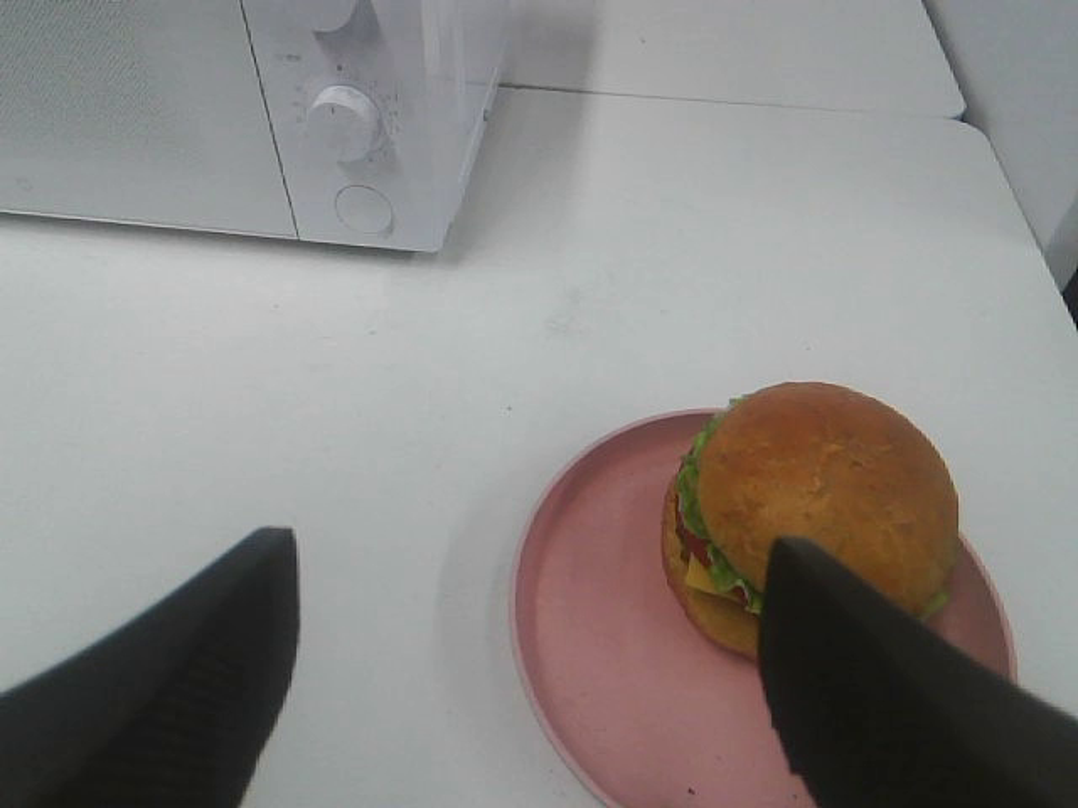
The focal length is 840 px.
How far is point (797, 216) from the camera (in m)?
0.589
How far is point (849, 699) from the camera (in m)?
0.092
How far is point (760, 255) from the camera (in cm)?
56.0
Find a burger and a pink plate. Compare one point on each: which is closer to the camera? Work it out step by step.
Burger: at (819, 495), depth ≈ 31.3 cm
Pink plate: at (592, 621), depth ≈ 37.5 cm
Compare the depths: 31.3 < 37.5
Closer to the camera: burger
